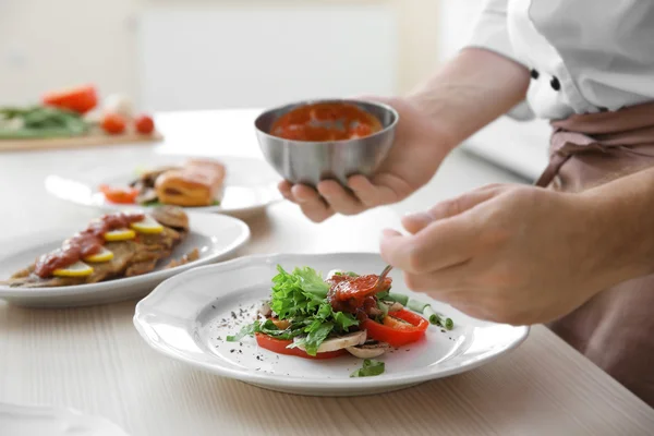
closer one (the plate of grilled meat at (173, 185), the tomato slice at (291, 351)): tomato slice
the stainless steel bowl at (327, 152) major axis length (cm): 10.2
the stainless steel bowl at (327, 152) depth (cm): 99.9
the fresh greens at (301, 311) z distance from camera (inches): 36.1
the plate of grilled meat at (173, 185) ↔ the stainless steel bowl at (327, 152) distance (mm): 319
